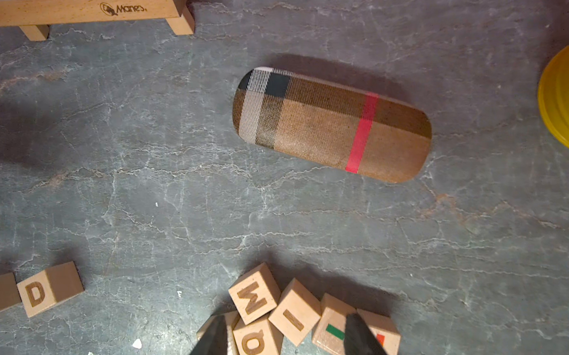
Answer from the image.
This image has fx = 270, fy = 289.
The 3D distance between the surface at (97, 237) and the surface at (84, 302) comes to 0.060 meters.
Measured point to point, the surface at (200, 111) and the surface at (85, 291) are 0.198 meters apart.
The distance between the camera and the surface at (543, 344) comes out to 0.220 meters.
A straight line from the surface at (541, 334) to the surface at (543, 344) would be 0.007 meters long.
